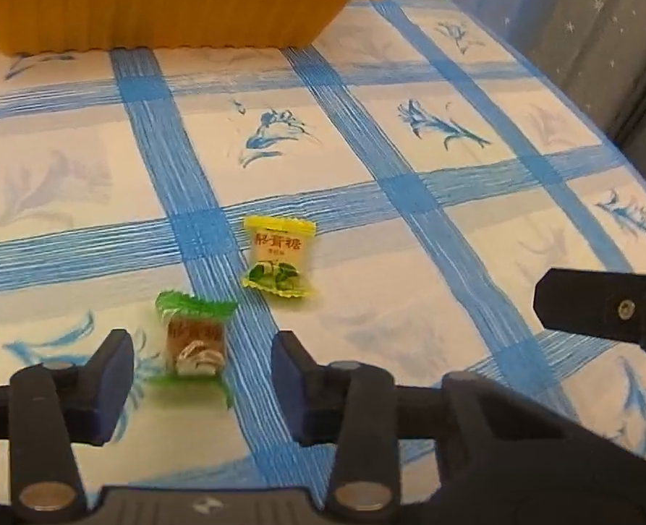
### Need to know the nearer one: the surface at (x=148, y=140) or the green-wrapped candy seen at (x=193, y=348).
the green-wrapped candy seen at (x=193, y=348)

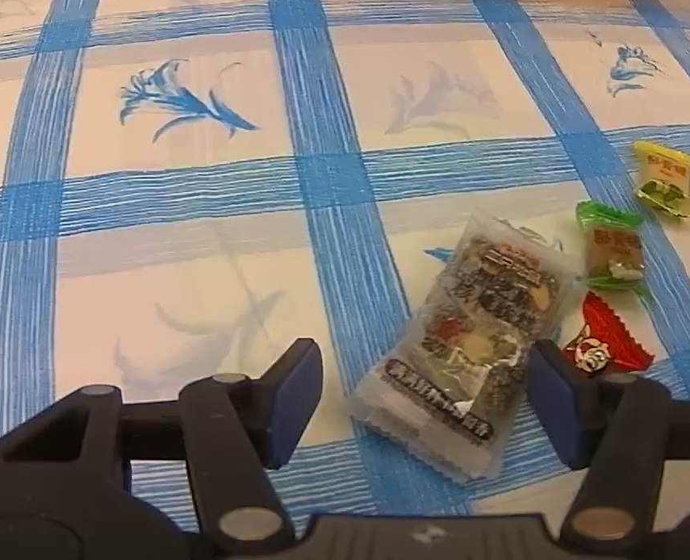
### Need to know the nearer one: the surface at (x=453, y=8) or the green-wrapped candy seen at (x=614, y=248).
the green-wrapped candy seen at (x=614, y=248)

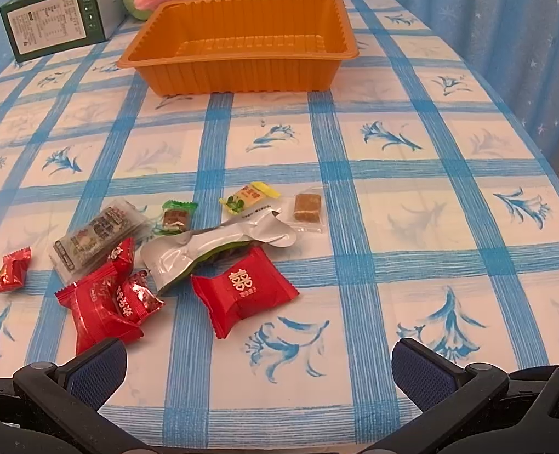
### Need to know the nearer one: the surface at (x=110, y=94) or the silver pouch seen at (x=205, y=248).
the silver pouch seen at (x=205, y=248)

